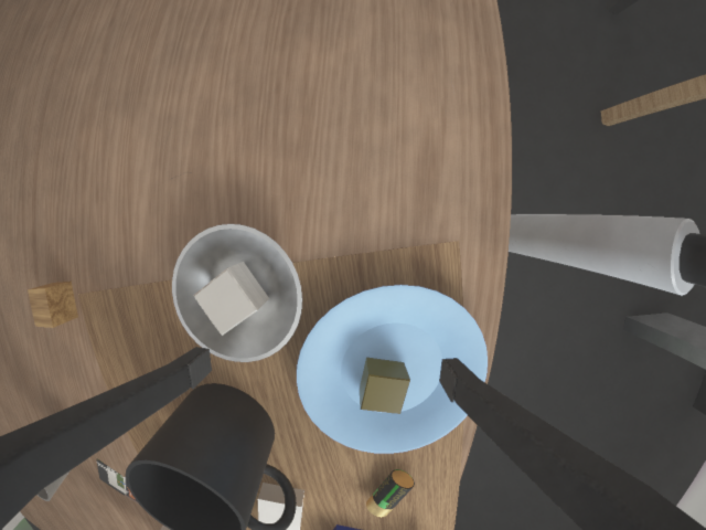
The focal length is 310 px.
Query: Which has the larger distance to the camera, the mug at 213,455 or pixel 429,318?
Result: pixel 429,318
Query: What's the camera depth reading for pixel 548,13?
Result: 0.846 m
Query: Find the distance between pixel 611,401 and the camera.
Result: 1.111 m
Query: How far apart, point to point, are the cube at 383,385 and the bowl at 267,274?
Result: 0.114 m
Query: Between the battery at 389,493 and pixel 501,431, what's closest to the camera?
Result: pixel 501,431
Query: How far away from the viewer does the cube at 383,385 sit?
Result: 0.202 m
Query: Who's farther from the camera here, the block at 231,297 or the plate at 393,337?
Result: the plate
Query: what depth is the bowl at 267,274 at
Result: 0.220 m
